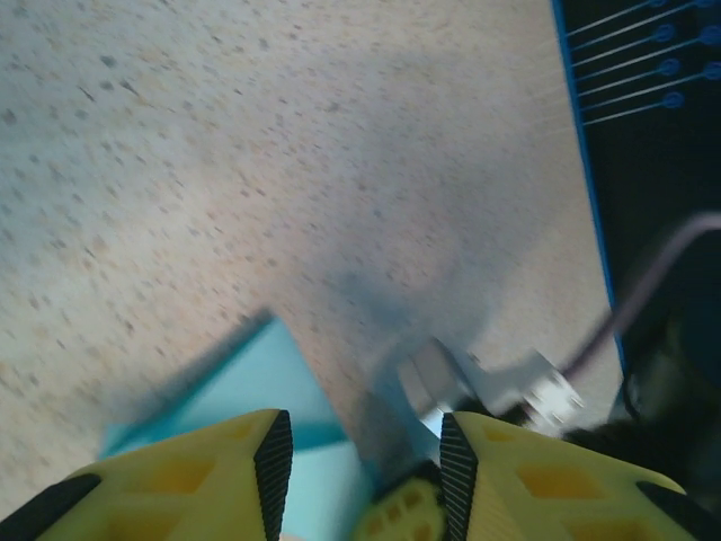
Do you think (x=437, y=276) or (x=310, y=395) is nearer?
(x=310, y=395)

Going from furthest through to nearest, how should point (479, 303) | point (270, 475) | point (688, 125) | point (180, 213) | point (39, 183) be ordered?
point (688, 125), point (479, 303), point (180, 213), point (39, 183), point (270, 475)

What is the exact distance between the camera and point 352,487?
8.63 inches

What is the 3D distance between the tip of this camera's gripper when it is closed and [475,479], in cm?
2.9

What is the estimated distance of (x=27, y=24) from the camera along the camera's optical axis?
136mm

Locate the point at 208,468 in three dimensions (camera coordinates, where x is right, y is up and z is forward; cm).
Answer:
(-2.4, -3.1, 6.8)

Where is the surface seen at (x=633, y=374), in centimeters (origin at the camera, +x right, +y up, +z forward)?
(12.1, -4.6, 19.2)

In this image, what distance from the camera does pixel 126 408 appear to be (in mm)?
149

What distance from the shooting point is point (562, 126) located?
48.7 centimetres

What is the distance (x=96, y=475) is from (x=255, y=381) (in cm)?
11.9

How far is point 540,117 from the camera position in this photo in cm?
44.1

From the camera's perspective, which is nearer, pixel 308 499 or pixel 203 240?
pixel 203 240

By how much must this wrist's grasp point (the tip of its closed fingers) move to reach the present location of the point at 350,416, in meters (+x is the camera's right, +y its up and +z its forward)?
(-0.006, -0.041, 0.133)

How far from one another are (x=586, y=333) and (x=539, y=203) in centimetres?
18.0

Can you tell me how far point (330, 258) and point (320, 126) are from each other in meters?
0.067

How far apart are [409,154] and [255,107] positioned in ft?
0.369

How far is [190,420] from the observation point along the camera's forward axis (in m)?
0.159

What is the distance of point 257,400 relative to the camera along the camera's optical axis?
0.181m

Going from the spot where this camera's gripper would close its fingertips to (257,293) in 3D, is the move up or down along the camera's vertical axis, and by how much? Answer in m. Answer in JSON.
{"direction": "up", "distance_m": 0.024}

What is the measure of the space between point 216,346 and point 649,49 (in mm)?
579

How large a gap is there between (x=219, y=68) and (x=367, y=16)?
0.115 metres

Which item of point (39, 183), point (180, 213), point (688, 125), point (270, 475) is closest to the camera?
point (270, 475)

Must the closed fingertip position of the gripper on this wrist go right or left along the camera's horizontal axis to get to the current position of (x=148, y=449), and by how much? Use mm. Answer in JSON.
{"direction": "left", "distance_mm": 36}

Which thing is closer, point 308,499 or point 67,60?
point 67,60

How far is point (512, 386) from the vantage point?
160mm

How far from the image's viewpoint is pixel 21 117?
13.3 cm

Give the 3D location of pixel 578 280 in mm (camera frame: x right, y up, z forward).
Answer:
(246, -12, 493)
